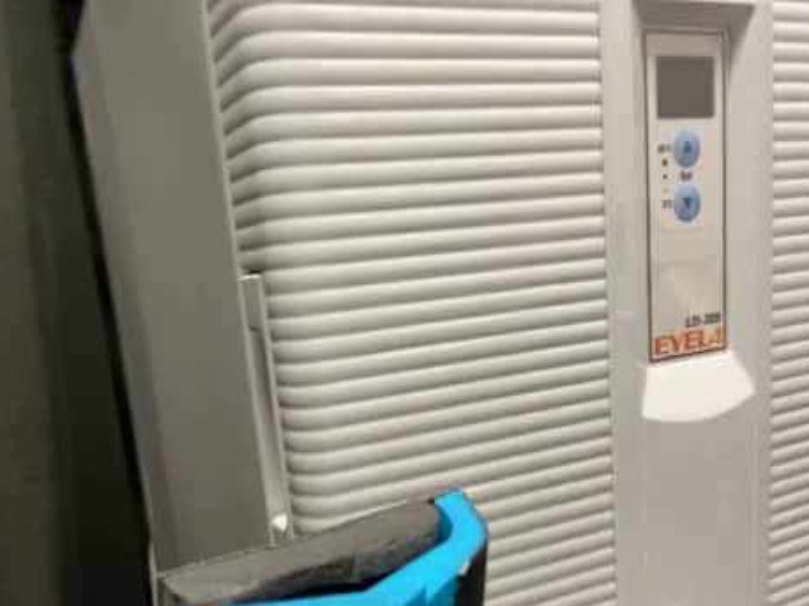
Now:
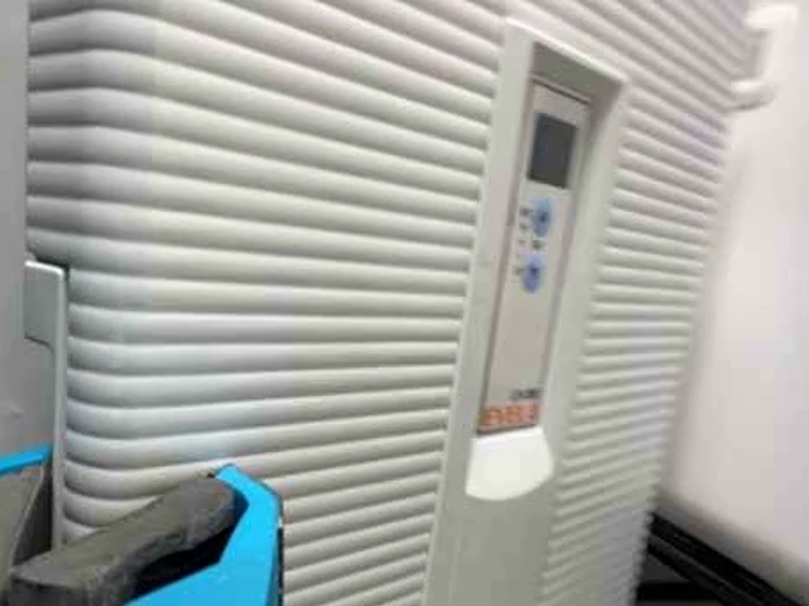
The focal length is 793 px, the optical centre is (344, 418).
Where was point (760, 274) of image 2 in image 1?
out of view
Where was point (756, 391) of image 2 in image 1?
out of view
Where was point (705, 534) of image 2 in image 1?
out of view
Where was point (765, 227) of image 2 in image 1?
out of view
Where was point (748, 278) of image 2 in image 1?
out of view
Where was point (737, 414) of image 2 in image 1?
out of view
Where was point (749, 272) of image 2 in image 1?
out of view
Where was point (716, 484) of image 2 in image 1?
out of view
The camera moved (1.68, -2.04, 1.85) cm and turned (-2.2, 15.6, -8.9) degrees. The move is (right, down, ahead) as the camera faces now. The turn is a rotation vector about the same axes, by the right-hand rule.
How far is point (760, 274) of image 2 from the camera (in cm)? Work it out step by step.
In image 1: out of view, so can't triangulate
Depth ≈ 37.1 cm
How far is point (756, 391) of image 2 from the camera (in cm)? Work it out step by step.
In image 1: out of view, so can't triangulate
Depth ≈ 37.3 cm
